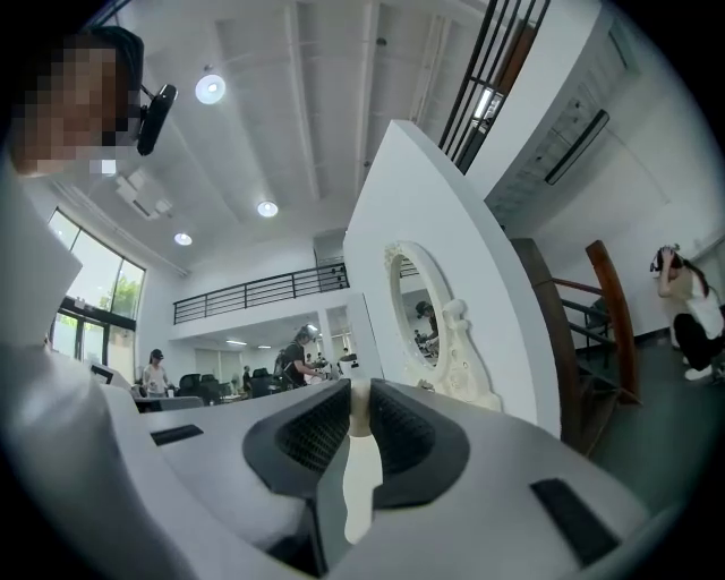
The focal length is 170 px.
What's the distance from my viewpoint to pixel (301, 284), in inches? Around 184.3 inches.
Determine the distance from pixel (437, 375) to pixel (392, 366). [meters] Around 1.035 meters.
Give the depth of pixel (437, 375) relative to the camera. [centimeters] Around 57.9 centimeters.
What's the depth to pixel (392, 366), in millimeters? Around 1538 millimeters.
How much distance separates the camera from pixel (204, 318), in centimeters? Around 392.0 centimeters.
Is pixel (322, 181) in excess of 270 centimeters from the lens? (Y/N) Y.
